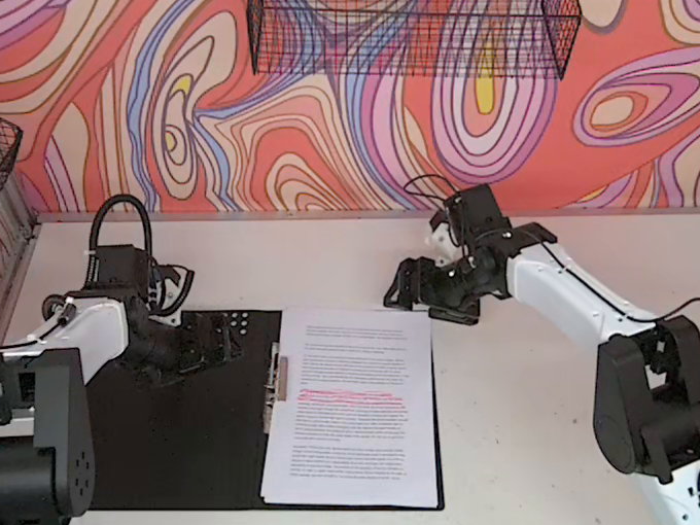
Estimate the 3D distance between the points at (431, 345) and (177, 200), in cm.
49.7
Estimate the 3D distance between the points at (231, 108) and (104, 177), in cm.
25.7
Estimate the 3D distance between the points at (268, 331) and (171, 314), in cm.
19.7
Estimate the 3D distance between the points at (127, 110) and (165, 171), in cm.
11.9
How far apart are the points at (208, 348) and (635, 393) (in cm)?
49.9
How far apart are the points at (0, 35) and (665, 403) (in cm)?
94.3
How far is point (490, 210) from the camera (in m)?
0.906
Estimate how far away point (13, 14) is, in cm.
99.9
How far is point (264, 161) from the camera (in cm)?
120.3
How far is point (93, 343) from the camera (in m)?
0.679
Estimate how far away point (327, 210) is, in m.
1.284
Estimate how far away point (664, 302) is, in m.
1.132
